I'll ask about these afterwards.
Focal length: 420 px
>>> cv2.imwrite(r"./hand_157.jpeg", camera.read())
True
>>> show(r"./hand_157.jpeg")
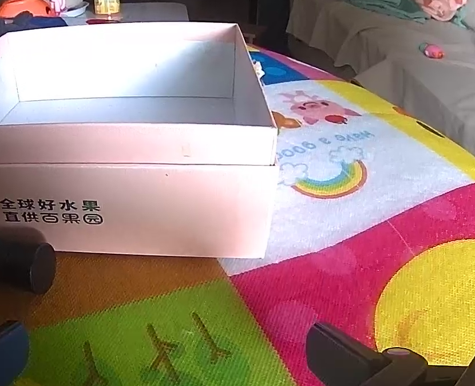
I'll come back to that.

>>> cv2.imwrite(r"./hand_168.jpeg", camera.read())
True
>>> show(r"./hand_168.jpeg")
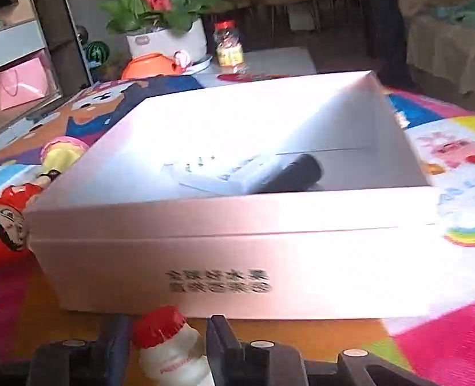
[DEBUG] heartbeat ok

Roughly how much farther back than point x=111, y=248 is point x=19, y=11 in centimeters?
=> around 201.4 centimetres
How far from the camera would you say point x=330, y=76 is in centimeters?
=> around 32.9 centimetres
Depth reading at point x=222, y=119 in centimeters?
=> around 35.6 centimetres
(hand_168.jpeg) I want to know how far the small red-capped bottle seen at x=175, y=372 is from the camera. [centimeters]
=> around 12.1 centimetres
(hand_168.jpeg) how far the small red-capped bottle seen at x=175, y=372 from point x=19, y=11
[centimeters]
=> around 272.2 centimetres
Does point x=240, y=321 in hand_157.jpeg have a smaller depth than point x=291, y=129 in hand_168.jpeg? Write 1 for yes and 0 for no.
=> 1
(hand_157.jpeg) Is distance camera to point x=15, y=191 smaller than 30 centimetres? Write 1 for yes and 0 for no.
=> 1
